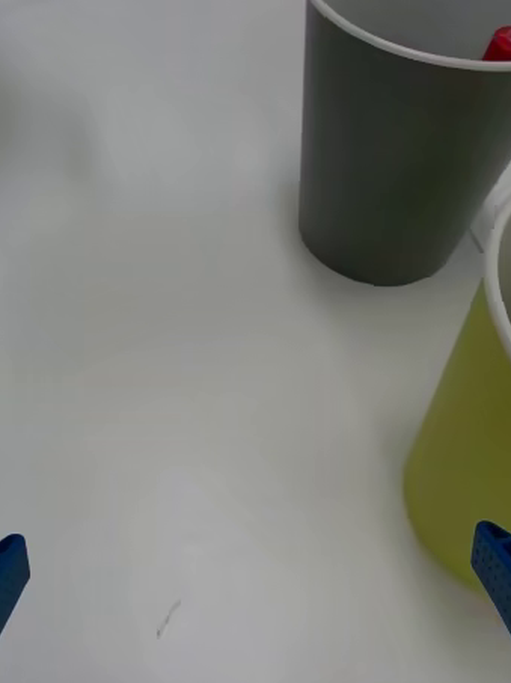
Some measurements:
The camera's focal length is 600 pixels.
Which is farther out, the spot at pixel 165,113 or the spot at pixel 324,45? -> the spot at pixel 165,113
The spot at pixel 240,252 or the spot at pixel 112,71: which one is farther away from the camera? -> the spot at pixel 112,71
How far from the camera would you say the spot at pixel 178,416 is? (in centimeters) -> about 45.2 centimetres
I'm wondering how far the spot at pixel 178,416 is from the spot at pixel 240,252. (in centimeters) -> about 18.3 centimetres
Work out how far the spot at pixel 333,225 is from the camera's viewpoint. (in centimeters) -> about 51.6 centimetres
How far is the spot at pixel 324,45 away from the spot at pixel 333,225? (in centimeters) -> about 15.0 centimetres
